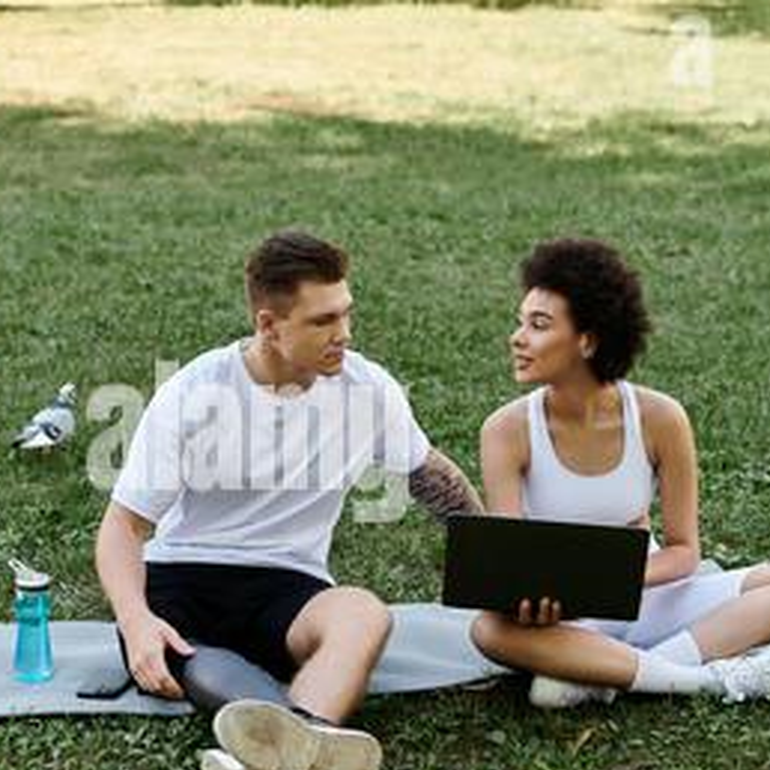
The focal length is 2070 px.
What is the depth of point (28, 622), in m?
4.547
